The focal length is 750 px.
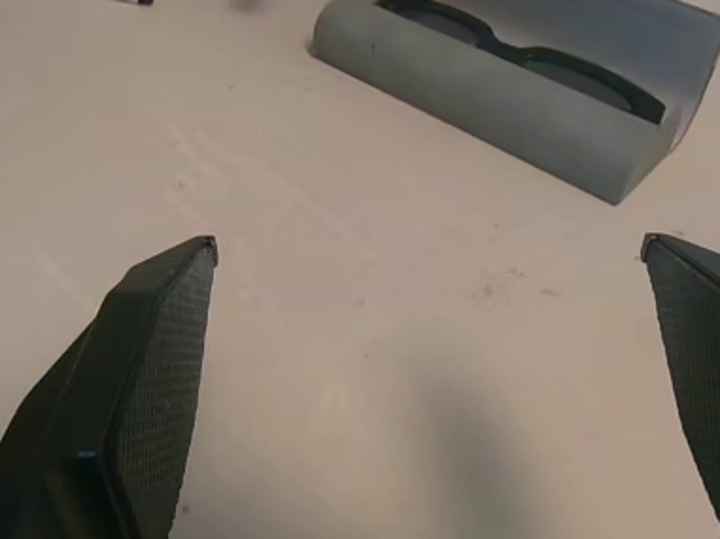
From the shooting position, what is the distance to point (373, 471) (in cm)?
18.5

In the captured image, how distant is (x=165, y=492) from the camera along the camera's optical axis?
0.319ft

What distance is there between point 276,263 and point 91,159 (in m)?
0.082

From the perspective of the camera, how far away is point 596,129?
0.277 meters

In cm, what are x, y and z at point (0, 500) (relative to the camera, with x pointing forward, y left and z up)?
(7.4, 3.5, -2.2)

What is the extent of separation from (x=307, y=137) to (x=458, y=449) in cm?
14.6

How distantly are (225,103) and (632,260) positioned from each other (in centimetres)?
16.9

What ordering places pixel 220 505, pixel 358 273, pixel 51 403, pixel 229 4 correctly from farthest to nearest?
pixel 229 4, pixel 358 273, pixel 220 505, pixel 51 403

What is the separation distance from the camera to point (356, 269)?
0.238 metres

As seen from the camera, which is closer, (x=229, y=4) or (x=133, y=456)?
(x=133, y=456)

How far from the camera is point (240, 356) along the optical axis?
0.205 metres

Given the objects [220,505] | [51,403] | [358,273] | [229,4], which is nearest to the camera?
[51,403]

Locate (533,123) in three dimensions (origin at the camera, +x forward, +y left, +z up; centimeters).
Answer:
(29.1, -6.9, 5.8)

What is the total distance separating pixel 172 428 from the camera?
0.102 meters

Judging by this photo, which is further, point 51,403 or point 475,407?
point 475,407

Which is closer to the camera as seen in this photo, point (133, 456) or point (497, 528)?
point (133, 456)

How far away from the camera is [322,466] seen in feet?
0.603

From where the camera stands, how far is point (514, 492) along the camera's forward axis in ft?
0.612

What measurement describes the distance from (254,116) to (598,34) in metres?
0.156

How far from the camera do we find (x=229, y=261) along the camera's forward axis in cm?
23.3

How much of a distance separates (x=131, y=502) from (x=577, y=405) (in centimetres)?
15.3

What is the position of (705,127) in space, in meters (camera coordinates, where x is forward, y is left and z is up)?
(0.351, -0.166, 0.068)

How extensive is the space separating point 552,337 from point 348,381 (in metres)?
0.067
